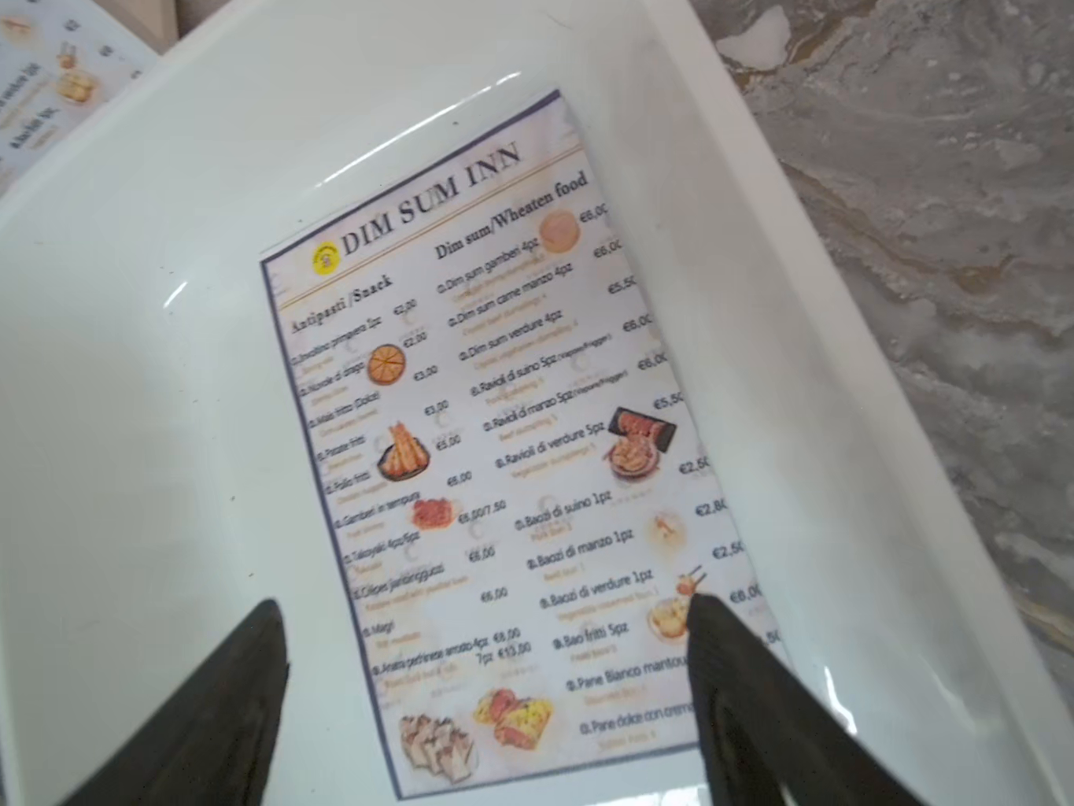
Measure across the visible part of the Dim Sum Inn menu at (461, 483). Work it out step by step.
True size ~ 14.2 cm
Opposite edges: (331, 536), (682, 395)
Apparent size = sqrt((682 - 331)**2 + (536 - 395)**2) = 378 px
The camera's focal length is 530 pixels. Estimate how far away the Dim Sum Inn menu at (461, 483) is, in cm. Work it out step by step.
Distance from the camera = focal length * true size / apparent size = 530 * 14.2 / 378 = 19.9 cm
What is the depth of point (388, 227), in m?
0.208
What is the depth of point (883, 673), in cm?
14.1
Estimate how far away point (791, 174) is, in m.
0.162
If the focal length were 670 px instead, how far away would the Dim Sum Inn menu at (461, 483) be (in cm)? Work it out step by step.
Distance from the camera = focal length * true size / apparent size = 670 * 14.2 / 378 = 25.2 cm
